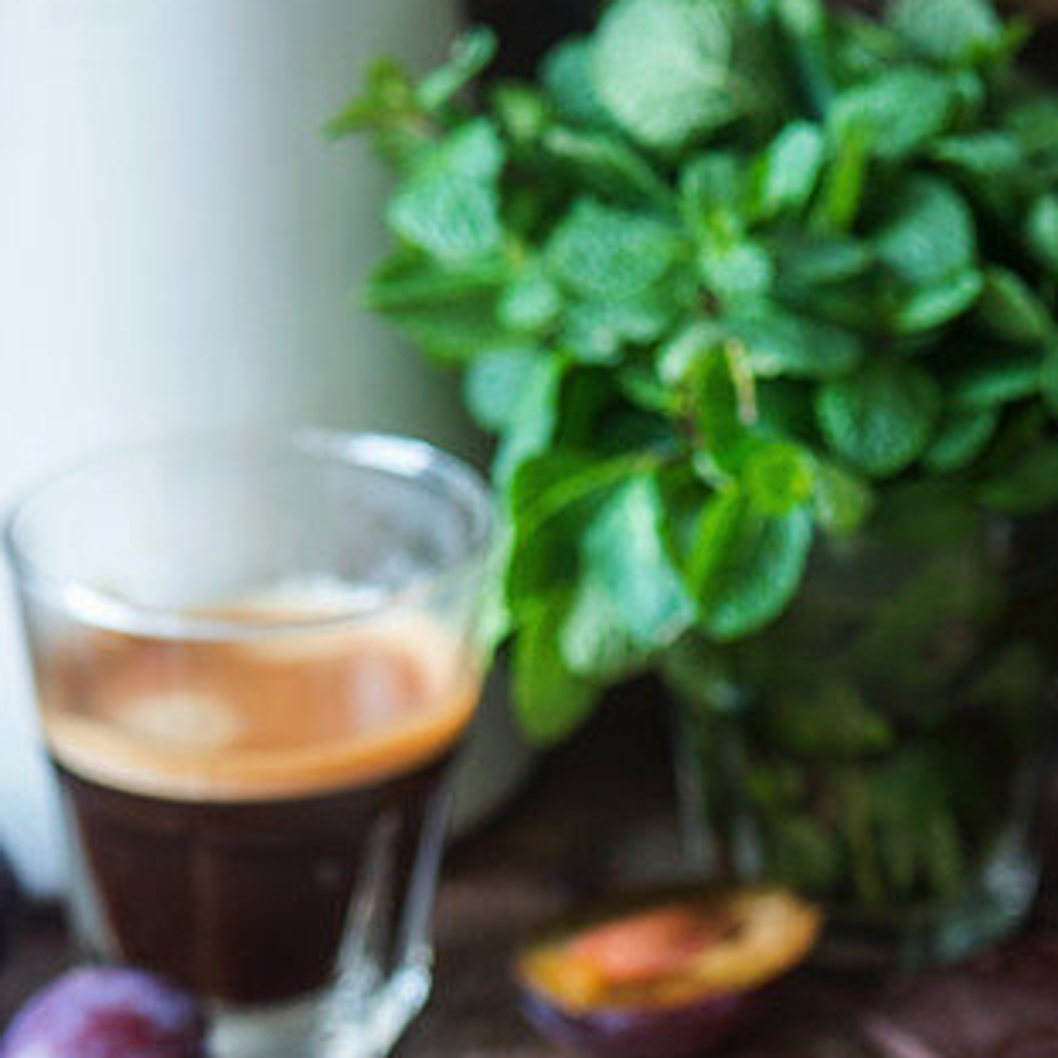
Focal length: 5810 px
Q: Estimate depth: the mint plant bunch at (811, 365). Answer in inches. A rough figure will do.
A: 36 inches.
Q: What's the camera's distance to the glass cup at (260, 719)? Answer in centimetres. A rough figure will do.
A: 95 centimetres.
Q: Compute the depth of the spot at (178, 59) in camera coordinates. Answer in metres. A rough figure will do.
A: 0.97 metres.
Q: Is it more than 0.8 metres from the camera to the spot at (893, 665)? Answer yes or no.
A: Yes.
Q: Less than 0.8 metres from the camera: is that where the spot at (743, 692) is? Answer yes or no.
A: No.
